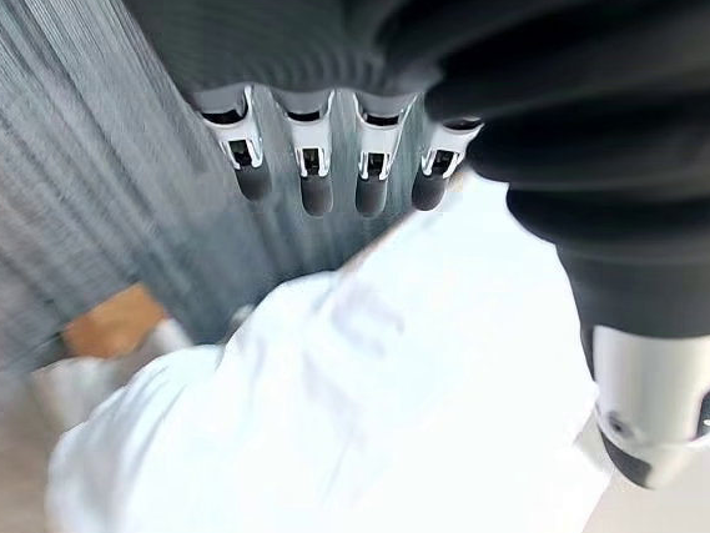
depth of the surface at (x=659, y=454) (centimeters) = 10
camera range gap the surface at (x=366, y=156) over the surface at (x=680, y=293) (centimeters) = 8
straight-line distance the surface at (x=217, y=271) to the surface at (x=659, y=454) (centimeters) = 86
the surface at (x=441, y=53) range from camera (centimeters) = 7
